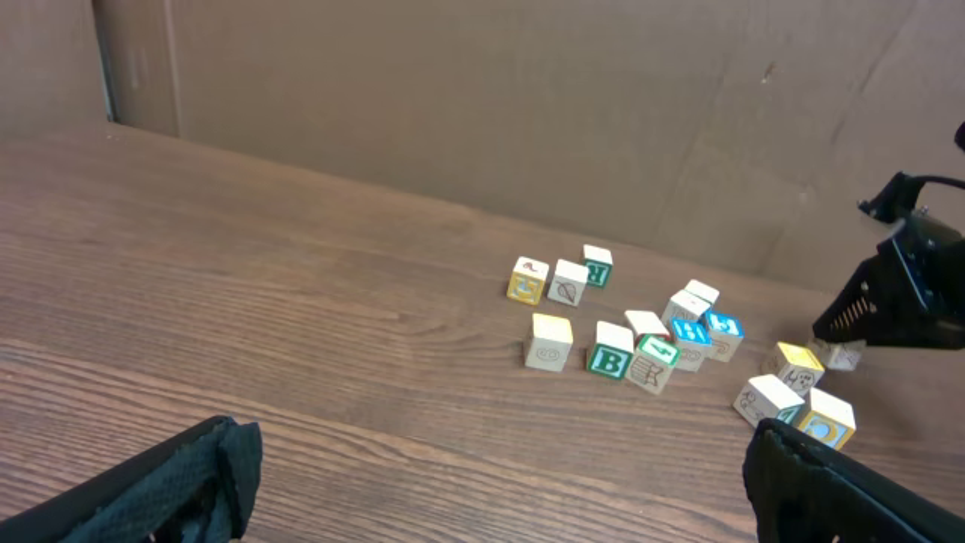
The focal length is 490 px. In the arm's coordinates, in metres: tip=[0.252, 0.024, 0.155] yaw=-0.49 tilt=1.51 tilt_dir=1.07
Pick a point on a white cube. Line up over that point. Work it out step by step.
White cube: at (548, 346)
Where the gripper would land: below the image
Error right in the image ≈ 0.080 m
Error up in the image ≈ 0.228 m
Image right, in the arm's axes = (cos(yaw), sin(yaw)) = (cos(-0.49), sin(-0.49)) = (0.882, -0.471)
Image up, in the arm's axes = (-sin(yaw), cos(yaw)) = (0.471, 0.882)
Move = error right × image right + error up × image up = 0.080 × (0.882, -0.471) + 0.228 × (0.471, 0.882) = (0.178, 0.163) m
New position = tip + move = (0.252, 0.024) + (0.178, 0.163) = (0.430, 0.187) m
Length of the move = √(0.178² + 0.163²) = 0.241 m
Already lined up (within 0.02 m)? 0.241 ≥ 0.02, so no
